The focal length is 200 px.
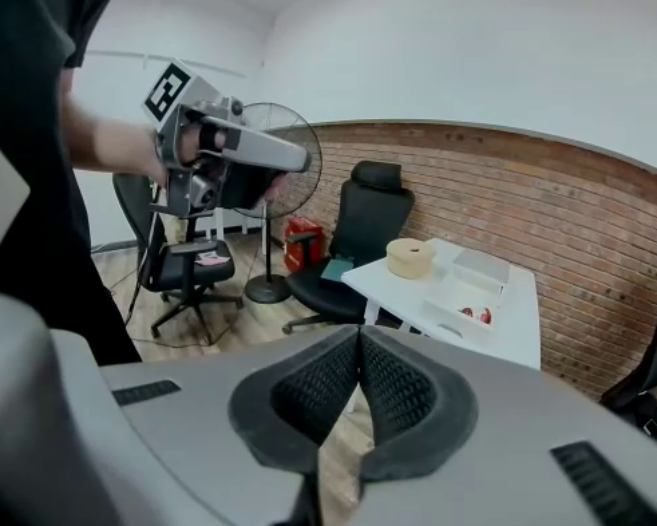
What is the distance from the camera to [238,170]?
0.20 meters

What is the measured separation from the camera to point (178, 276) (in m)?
1.03

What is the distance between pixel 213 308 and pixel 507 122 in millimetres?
2200

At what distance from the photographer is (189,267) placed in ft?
3.22

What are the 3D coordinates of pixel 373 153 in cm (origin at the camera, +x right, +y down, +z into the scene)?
(32.4, -80.9, 132.6)

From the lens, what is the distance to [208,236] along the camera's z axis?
2.55 m

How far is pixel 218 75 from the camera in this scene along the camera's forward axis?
5.735 ft

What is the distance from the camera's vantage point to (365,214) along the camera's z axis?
4.220 feet

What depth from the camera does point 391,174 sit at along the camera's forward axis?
1095 mm

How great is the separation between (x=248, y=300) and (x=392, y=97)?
183.1 centimetres

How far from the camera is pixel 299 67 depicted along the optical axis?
1.49 m

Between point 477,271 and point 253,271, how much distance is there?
1954mm

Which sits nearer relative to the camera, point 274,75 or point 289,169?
point 289,169

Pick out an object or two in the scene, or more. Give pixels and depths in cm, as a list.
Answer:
- box (444,316): 44.8 cm
- bottle (485,317): 42.3 cm

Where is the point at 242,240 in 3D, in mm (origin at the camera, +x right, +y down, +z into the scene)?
(-1156, -282, 2664)

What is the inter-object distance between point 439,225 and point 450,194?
0.667 feet

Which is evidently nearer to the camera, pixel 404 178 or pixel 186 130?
pixel 186 130
